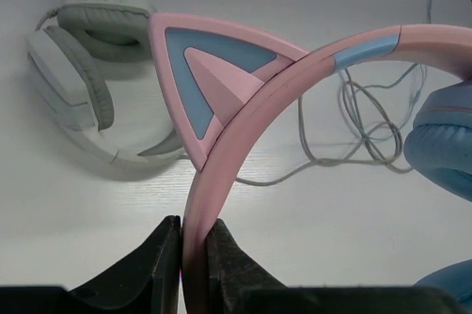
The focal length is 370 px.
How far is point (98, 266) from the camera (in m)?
0.399
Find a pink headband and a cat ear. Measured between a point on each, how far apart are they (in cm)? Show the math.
Pink headband: at (244, 99), depth ≈ 12.1 cm
Cat ear: at (212, 61), depth ≈ 11.8 cm
Offset in the image plane ≈ 1.6 cm
Depth offset = 12.1 − 11.8 = 0.3 cm
Distance = √(offset in the image plane² + depth offset²) = √(1.6² + 0.3²) = 1.6 cm
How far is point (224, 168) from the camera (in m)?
0.123
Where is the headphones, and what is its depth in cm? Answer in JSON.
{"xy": [104, 23], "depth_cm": 38.4}
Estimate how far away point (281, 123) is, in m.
0.522
